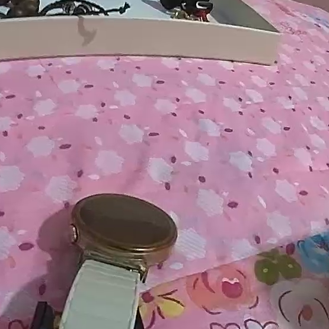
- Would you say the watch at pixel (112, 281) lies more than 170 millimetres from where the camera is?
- no
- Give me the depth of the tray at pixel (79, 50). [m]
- 0.263 metres
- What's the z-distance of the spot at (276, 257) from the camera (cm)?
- 16.7 centimetres
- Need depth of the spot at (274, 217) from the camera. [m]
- 0.186 metres
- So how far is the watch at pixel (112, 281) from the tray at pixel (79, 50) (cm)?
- 20.3 centimetres
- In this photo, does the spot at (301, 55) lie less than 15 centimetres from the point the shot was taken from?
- no
